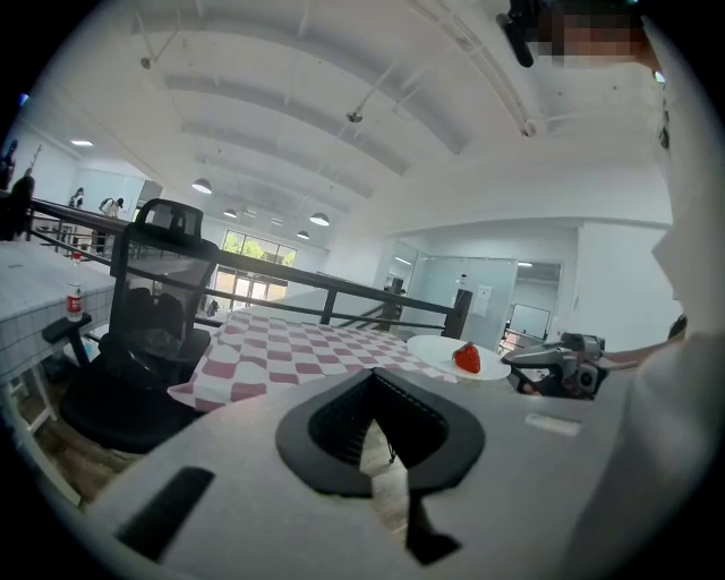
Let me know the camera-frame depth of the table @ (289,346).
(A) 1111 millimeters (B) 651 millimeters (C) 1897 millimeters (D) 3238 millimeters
B
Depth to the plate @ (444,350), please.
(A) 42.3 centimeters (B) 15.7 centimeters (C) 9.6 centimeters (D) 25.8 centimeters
D
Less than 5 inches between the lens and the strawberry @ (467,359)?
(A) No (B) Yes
A
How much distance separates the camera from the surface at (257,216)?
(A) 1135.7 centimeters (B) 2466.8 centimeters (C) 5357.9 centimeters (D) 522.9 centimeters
D
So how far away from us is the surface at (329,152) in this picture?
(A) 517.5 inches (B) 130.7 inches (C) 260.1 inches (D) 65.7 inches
B
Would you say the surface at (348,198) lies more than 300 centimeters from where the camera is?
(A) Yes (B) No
A
